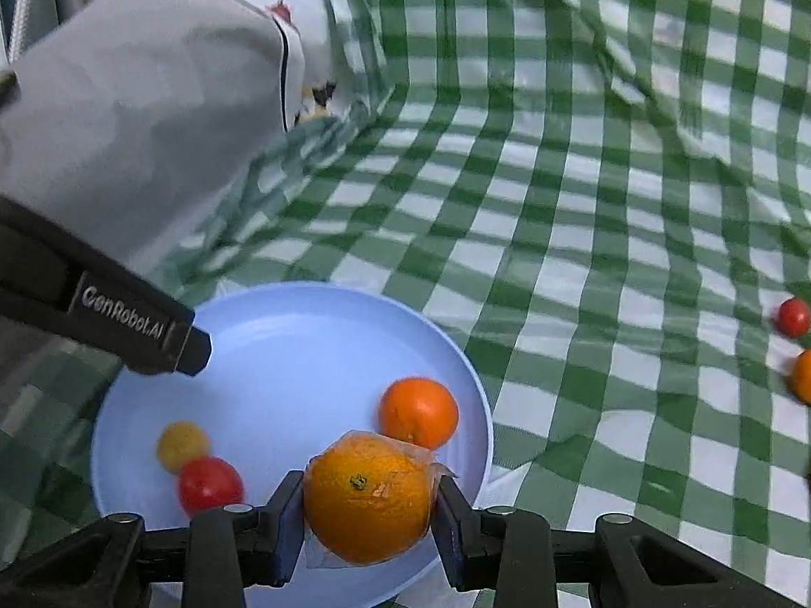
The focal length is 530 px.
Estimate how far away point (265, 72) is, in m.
0.434
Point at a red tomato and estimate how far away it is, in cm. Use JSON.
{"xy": [209, 480], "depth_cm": 22.5}
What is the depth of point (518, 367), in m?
0.300
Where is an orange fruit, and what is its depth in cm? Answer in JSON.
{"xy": [416, 407], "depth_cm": 24.7}
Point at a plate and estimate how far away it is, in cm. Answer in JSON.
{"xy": [303, 363], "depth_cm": 29.4}
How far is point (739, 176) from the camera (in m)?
0.372
